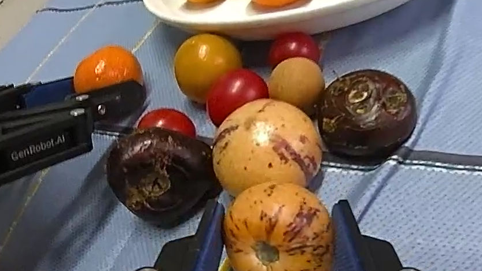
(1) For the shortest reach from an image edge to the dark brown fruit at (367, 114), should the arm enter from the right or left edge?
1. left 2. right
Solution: 2. right
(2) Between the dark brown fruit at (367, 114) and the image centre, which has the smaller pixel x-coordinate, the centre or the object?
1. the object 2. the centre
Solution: 2. the centre
